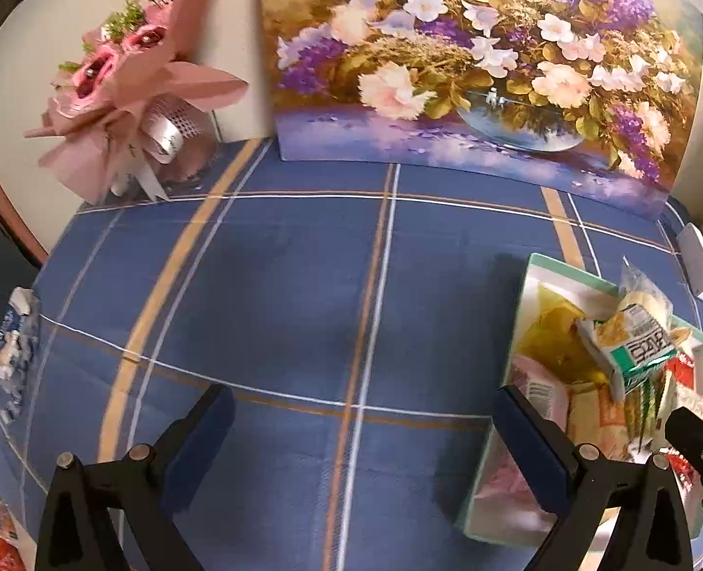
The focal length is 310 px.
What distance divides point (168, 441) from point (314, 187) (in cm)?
33.0

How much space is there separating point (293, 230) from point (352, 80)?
19.4 centimetres

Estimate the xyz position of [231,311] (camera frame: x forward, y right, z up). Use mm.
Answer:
(265, -111, -23)

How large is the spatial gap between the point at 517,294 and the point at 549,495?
221 millimetres

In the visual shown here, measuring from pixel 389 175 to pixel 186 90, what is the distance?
0.843 ft

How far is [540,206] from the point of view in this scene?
0.312m

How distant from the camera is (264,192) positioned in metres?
0.358

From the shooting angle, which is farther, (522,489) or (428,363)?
(428,363)

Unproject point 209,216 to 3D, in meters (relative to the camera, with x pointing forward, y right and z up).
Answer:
(0.347, -0.179, 0.088)

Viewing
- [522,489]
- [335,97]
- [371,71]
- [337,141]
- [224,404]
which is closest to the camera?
[224,404]

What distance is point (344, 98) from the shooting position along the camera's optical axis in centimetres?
31.8

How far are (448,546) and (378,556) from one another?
0.161 ft

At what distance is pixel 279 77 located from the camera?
307 mm

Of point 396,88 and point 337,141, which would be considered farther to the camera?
point 337,141

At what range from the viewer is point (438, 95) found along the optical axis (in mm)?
292

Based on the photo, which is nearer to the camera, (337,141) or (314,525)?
(314,525)

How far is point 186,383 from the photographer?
22.8 cm

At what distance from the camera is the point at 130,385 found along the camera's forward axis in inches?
8.98

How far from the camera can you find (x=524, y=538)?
13.2 cm

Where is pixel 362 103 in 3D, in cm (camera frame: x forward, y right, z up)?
(31.9, 1.2, 22.0)

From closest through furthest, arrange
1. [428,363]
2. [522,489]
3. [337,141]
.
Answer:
[522,489]
[428,363]
[337,141]

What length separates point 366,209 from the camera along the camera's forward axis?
32.3 centimetres

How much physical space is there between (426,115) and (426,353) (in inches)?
10.68
